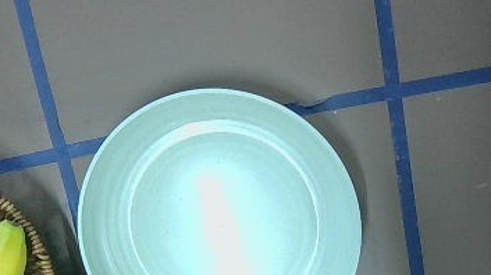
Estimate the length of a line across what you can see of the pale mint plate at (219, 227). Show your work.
Physical size ≈ 19.5 cm
Opposite edges: (78, 227), (360, 227)
Apparent size = 360 − 78 = 282 px
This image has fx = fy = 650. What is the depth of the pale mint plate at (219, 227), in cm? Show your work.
Depth = focal length × physical size ÷ apparent size = 650 × 19.5 ÷ 282 = 44.9 cm
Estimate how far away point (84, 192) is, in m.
0.448
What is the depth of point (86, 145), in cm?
46.3
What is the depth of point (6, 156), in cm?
47.1
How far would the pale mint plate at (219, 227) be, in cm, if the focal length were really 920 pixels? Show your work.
Depth = focal length × physical size ÷ apparent size = 920 × 19.5 ÷ 282 = 63.6 cm
